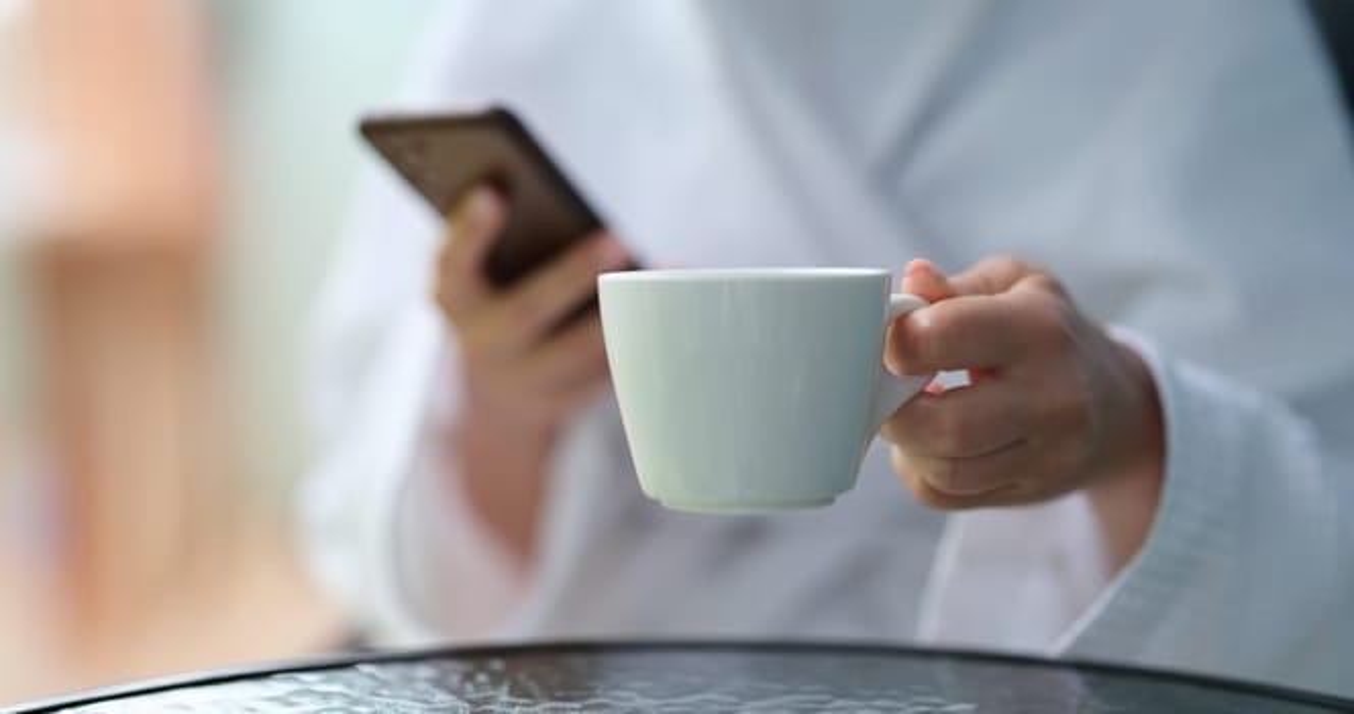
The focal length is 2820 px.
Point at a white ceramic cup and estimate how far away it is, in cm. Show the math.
Pixel: (753, 380)
Endpoints: (614, 384), (928, 376)
Size in the image = sqrt((928 - 614)^2 + (384 - 376)^2) = 314 px
Physical size: about 8.7 cm
Depth = focal length * physical size / size in the image = 2820 * 8.7 / 314 = 78.1 cm
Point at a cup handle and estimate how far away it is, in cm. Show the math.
Pixel: (888, 380)
Endpoints: (869, 441), (908, 294)
Size in the image = sqrt((908 - 869)^2 + (441 - 294)^2) = 152 px
Physical size: about 4.3 cm
Depth = focal length * physical size / size in the image = 2820 * 4.3 / 152 = 79.8 cm
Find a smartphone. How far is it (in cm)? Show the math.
Pixel: (496, 166)
Endpoints: (368, 117), (580, 239)
Size in the image = sqrt((580 - 368)^2 + (239 - 117)^2) = 245 px
Physical size: about 9.6 cm
Depth = focal length * physical size / size in the image = 2820 * 9.6 / 245 = 110.5 cm
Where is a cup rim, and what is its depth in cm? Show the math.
Pixel: (739, 274)
Endpoints: (598, 276), (890, 272)
Size in the image = sqrt((890 - 598)^2 + (276 - 272)^2) = 292 px
Physical size: about 7.9 cm
Depth = focal length * physical size / size in the image = 2820 * 7.9 / 292 = 76.3 cm
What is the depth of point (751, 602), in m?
1.246
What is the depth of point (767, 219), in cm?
122.4
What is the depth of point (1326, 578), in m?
1.002
